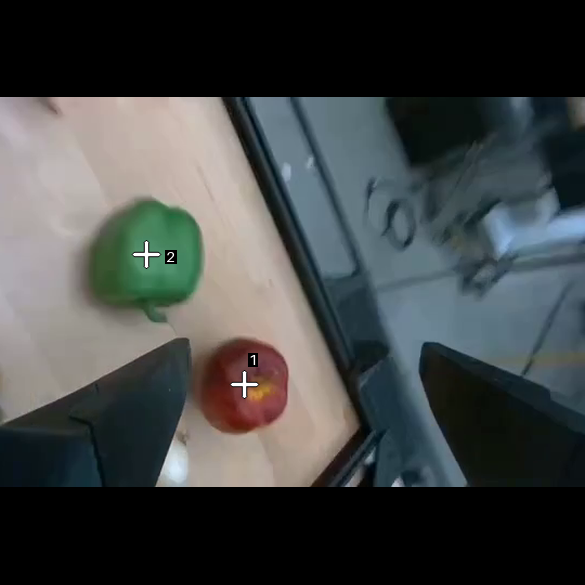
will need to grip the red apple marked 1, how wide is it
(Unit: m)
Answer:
0.067 m
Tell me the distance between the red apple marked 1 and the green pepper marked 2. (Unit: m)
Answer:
0.116 m
